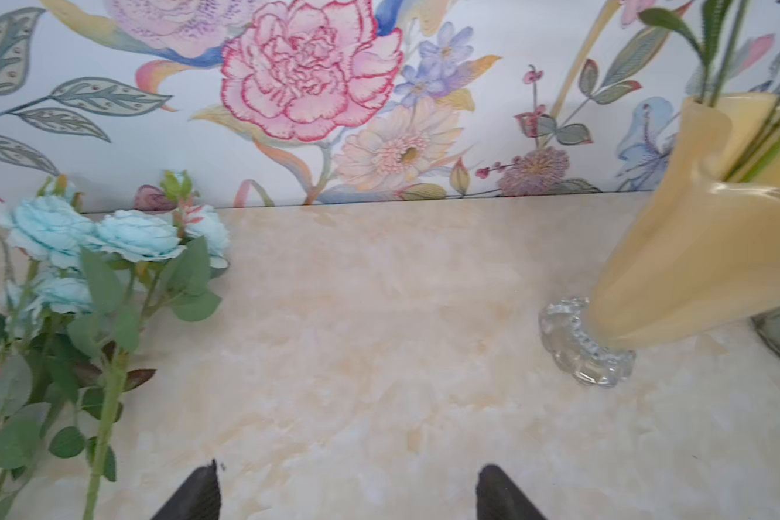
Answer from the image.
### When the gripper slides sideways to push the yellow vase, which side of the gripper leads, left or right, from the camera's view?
right

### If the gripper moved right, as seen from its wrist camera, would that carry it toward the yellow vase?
yes

